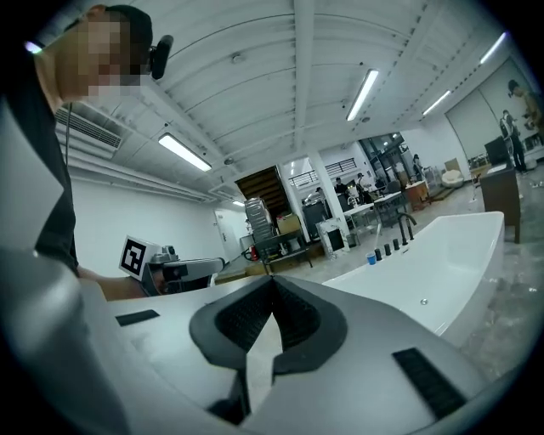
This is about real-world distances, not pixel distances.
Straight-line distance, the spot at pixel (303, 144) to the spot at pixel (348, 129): 140cm.
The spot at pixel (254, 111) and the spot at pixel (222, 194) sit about 293cm from each other.
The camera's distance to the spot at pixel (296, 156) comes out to 326cm.
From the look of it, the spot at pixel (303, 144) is 319cm from the camera.
